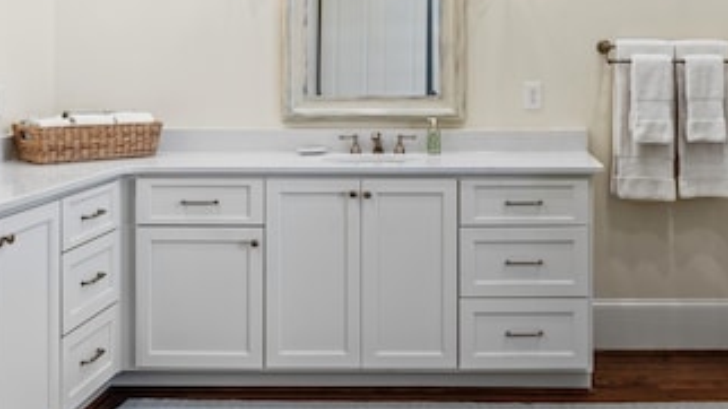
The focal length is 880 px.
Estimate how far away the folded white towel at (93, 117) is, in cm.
341.6
